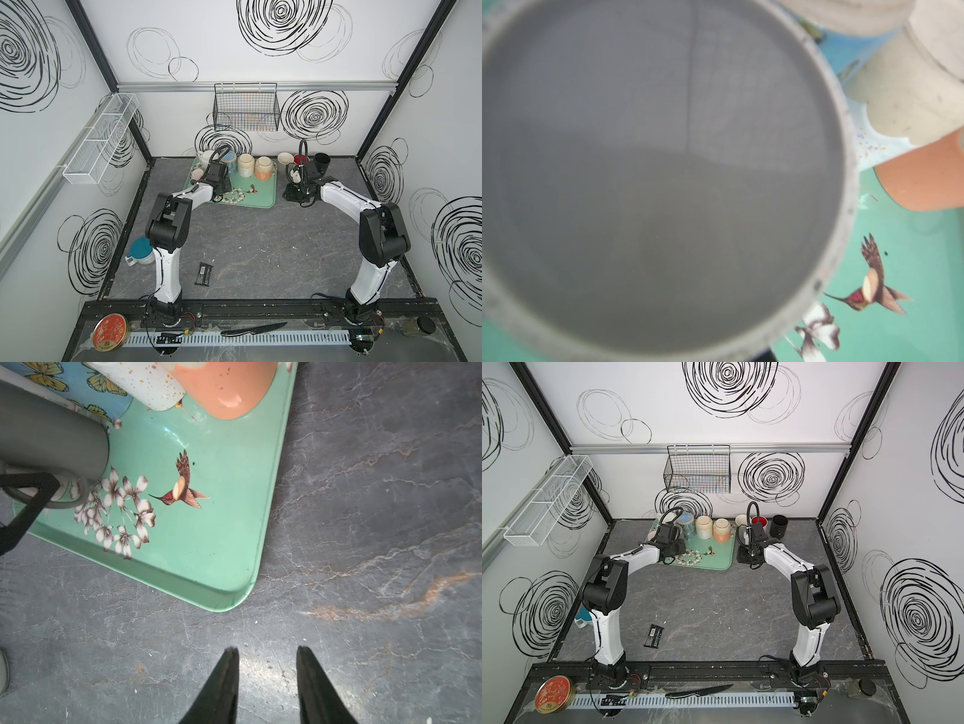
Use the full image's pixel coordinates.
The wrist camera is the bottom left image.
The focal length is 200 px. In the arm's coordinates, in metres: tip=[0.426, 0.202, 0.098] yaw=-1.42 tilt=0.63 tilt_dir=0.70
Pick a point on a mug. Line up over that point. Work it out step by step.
Mug: pixel (44, 434)
Where the gripper would land: (304, 611)
Error right in the picture ≈ -0.262 m
Error up in the picture ≈ 0.161 m
Picture right, in the arm's axes = (cos(yaw), sin(yaw)) = (cos(-1.42), sin(-1.42)) = (0.150, -0.989)
Picture up, in the arm's axes = (-sin(yaw), cos(yaw)) = (0.989, 0.150)
Move = error right × picture right + error up × picture up = -0.262 × (0.150, -0.989) + 0.161 × (0.989, 0.150) = (0.120, 0.283) m
Target = tip + move = (0.426, 0.202) + (0.120, 0.283) = (0.546, 0.485) m
Length of the move = √(0.120² + 0.283²) = 0.307 m
Lined up already (within 0.02 m)? 0.307 ≥ 0.02, so no
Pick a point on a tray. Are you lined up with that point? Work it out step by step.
Tray: pixel (204, 555)
Where the gripper would land: (304, 611)
Error right in the picture ≈ -0.104 m
Error up in the picture ≈ 0.043 m
Picture right, in the arm's axes = (cos(yaw), sin(yaw)) = (cos(-1.42), sin(-1.42)) = (0.150, -0.989)
Picture up, in the arm's axes = (-sin(yaw), cos(yaw)) = (0.989, 0.150)
Move = error right × picture right + error up × picture up = -0.104 × (0.150, -0.989) + 0.043 × (0.989, 0.150) = (0.027, 0.109) m
Target = tip + move = (0.426, 0.202) + (0.027, 0.109) = (0.453, 0.311) m
Length of the move = √(0.027² + 0.109²) = 0.112 m
Lined up (within 0.02 m)? 0.112 ≥ 0.02, so no
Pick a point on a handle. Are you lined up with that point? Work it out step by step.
Handle: pixel (77, 500)
Where the gripper would land: (304, 611)
Error right in the picture ≈ -0.304 m
Error up in the picture ≈ 0.111 m
Picture right, in the arm's axes = (cos(yaw), sin(yaw)) = (cos(-1.42), sin(-1.42)) = (0.150, -0.989)
Picture up, in the arm's axes = (-sin(yaw), cos(yaw)) = (0.989, 0.150)
Move = error right × picture right + error up × picture up = -0.304 × (0.150, -0.989) + 0.111 × (0.989, 0.150) = (0.064, 0.317) m
Target = tip + move = (0.426, 0.202) + (0.064, 0.317) = (0.490, 0.519) m
Length of the move = √(0.064² + 0.317²) = 0.323 m
Lined up (within 0.02 m)? 0.323 ≥ 0.02, so no
